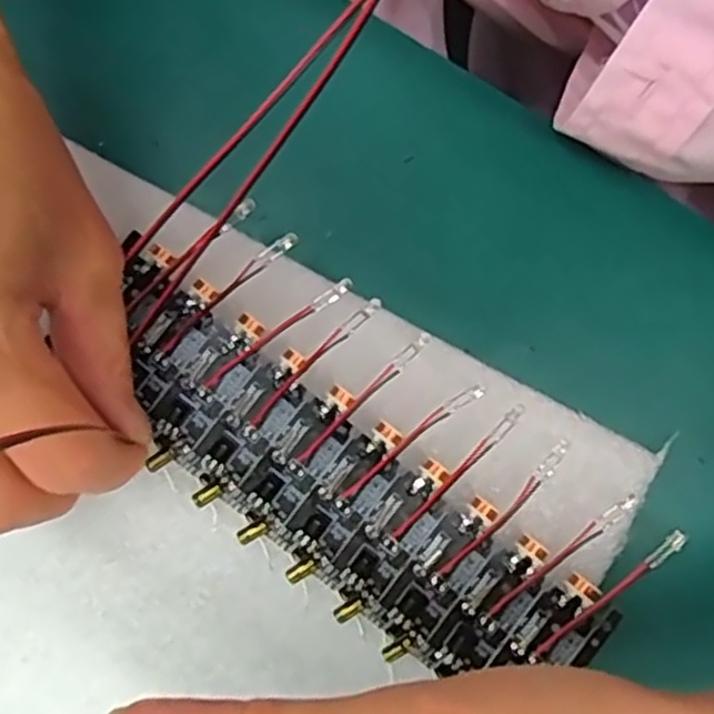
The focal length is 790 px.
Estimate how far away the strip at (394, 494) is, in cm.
20.7
